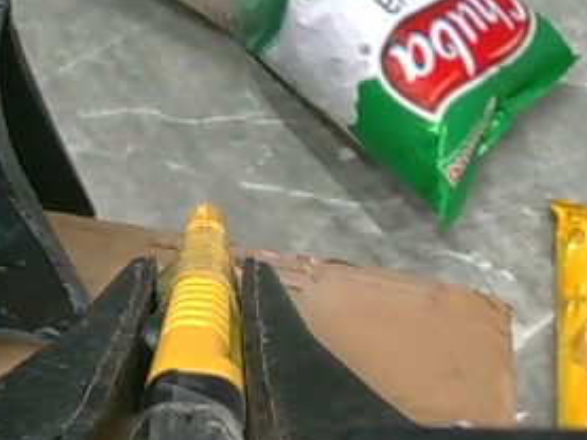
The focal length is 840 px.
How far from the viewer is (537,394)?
0.481 m

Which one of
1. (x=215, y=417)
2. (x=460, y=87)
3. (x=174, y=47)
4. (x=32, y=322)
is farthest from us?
(x=174, y=47)

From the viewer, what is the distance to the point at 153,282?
0.133 metres

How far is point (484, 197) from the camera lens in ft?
1.700

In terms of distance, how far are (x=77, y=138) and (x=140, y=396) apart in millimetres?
400

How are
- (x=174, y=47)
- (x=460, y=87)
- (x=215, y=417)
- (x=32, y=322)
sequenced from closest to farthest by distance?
(x=215, y=417) → (x=32, y=322) → (x=460, y=87) → (x=174, y=47)

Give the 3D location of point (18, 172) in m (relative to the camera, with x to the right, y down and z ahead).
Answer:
(-0.072, -0.012, 0.213)

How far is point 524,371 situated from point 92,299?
0.302m

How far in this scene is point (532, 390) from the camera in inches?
18.97

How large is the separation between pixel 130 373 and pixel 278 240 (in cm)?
38.4

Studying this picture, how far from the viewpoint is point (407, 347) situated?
10.93 inches

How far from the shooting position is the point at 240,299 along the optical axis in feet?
0.418

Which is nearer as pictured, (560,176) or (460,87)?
(460,87)

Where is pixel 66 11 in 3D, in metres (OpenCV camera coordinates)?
(-0.143, -0.131, 0.508)

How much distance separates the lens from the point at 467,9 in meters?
0.460

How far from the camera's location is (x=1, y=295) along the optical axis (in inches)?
8.96

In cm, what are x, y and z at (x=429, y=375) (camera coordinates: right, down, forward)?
(4.3, 5.0, 27.6)

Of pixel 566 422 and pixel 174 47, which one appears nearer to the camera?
pixel 566 422

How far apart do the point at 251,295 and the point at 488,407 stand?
0.175 meters

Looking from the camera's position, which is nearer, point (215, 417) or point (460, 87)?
point (215, 417)

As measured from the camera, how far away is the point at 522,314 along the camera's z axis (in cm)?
49.7

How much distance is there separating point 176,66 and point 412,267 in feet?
0.614

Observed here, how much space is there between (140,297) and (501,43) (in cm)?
38.0
